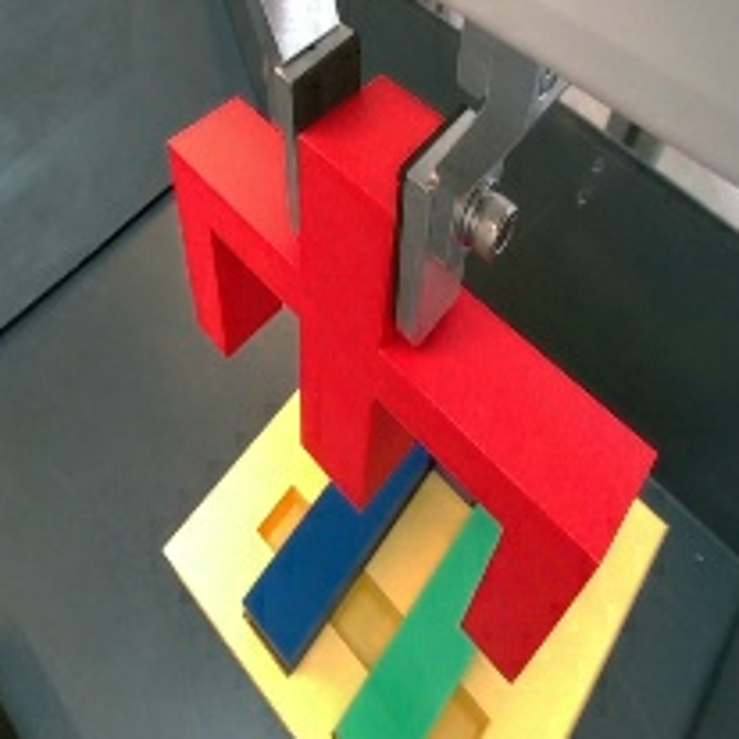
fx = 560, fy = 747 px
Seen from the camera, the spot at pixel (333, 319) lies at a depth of 15.1 cm.
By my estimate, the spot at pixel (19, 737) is 33.9 cm from the camera.
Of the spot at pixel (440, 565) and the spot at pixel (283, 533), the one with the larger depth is the spot at pixel (283, 533).
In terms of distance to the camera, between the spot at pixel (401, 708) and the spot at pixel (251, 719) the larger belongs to the spot at pixel (251, 719).
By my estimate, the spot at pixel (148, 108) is 51.3 cm from the camera.
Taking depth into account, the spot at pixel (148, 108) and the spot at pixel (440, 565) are 41.4 cm apart.
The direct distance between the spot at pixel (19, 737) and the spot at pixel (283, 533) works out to 19.2 cm.
